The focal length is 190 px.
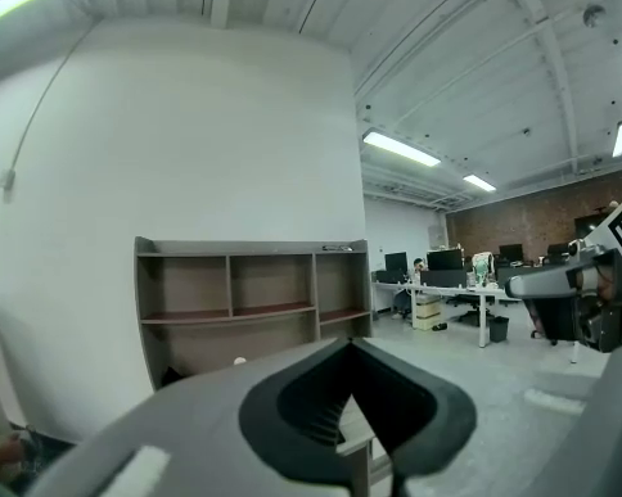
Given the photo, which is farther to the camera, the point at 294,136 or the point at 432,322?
the point at 432,322

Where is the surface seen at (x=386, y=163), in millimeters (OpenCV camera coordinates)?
(1186, -1391, 2808)

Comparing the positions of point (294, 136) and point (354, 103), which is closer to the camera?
point (294, 136)

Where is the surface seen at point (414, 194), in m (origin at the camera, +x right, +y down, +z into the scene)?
(2.365, -1.266, 3.956)

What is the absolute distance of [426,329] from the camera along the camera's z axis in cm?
258.4

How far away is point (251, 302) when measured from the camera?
76.8cm

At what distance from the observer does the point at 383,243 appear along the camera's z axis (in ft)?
12.476

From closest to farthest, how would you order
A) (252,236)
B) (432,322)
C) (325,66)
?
(252,236) < (325,66) < (432,322)

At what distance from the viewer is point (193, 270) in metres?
0.702

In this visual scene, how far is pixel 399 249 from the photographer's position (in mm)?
3937

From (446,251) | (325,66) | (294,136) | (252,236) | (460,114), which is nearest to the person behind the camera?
(252,236)

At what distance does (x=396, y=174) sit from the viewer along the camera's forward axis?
2949 millimetres

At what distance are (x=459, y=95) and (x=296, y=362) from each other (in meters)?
2.525

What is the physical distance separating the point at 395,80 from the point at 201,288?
2156 mm

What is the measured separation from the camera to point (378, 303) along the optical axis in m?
3.657

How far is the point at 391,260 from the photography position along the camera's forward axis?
3.421m

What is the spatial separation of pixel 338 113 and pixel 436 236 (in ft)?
15.332

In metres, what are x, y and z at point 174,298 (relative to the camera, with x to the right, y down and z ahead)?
(-0.519, 0.187, 0.668)

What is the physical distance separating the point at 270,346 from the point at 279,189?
2.192 ft

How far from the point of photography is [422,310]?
8.714 ft

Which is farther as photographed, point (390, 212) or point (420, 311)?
point (390, 212)

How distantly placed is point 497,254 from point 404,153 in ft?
11.480

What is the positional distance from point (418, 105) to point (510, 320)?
137.25 inches
